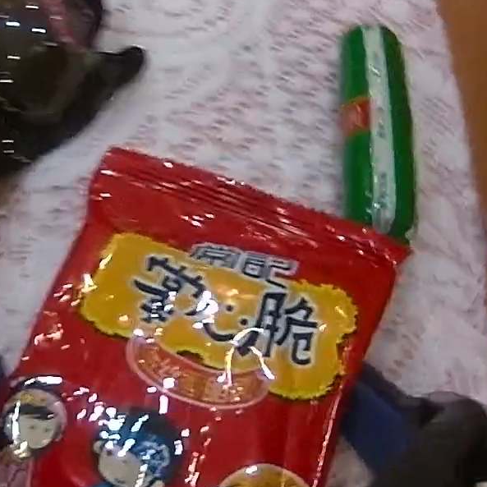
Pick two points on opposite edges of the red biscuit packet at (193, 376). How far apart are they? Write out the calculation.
Real size ≈ 6.6 cm
Opposite edges: (36, 321), (336, 427)
Size in the image = sqrt((336 - 36)^2 + (427 - 321)^2) = 318 px
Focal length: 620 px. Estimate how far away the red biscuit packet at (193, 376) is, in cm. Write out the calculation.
Depth = focal length * real size / size in the image = 620 * 6.6 / 318 = 12.9 cm
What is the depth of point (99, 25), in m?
0.20
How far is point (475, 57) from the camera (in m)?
0.20
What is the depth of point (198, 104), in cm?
20.8
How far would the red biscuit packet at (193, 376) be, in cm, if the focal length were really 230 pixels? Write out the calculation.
Depth = focal length * real size / size in the image = 230 * 6.6 / 318 = 4.8 cm
